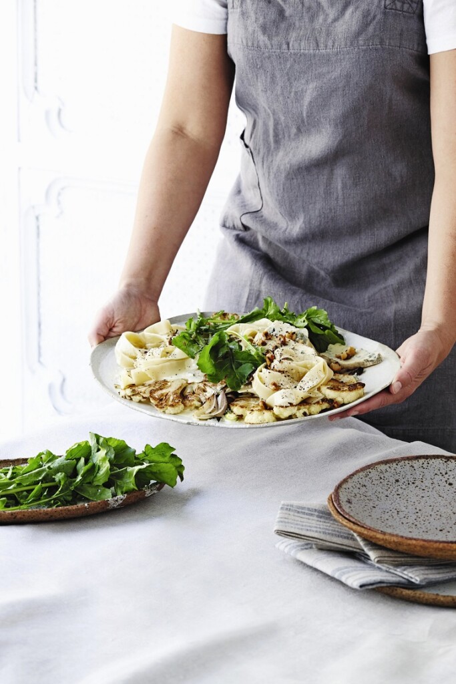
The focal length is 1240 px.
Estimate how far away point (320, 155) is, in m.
1.816
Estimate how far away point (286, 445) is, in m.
1.569
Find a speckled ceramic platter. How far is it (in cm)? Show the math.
Position in the image: (369, 377)
Endpoints: (101, 386), (394, 375)
Size in pixels = sqrt((394 - 101)**2 + (386 - 375)**2) = 293 px
Physical size ~ 37.4 cm
Distance = focal length * physical size / size in pixels = 1240 * 37.4 / 293 = 158.3 cm
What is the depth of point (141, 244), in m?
1.925
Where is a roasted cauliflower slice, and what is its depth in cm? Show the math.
Position in the image: (303, 409)
Endpoints: (275, 414), (333, 404)
Size in pixels = sqrt((333 - 275)**2 + (414 - 404)**2) = 59 px
Physical size ~ 7.0 cm
Distance = focal length * physical size / size in pixels = 1240 * 7.0 / 59 = 147.1 cm
